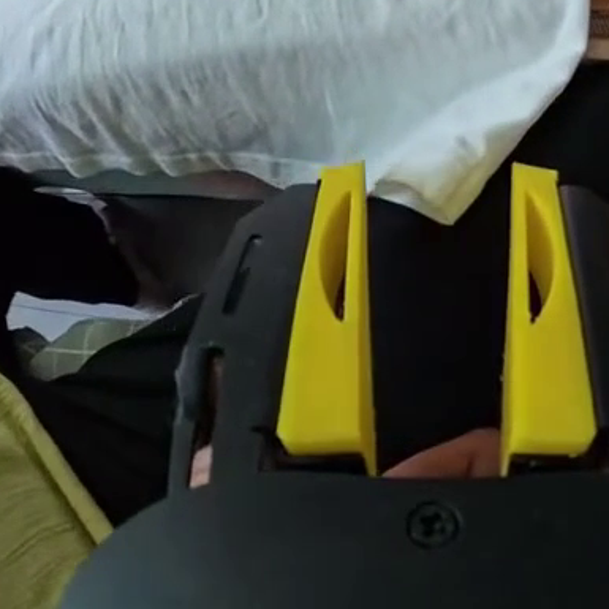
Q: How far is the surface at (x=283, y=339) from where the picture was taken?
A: 8.0 centimeters
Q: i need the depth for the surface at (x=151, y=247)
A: 90.3 centimeters
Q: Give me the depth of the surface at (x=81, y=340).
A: 33.9 centimeters
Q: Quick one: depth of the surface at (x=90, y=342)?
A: 33.4 centimeters
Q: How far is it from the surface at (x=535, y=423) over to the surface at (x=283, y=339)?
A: 4.4 centimeters
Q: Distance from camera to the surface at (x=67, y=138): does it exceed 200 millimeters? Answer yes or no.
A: yes
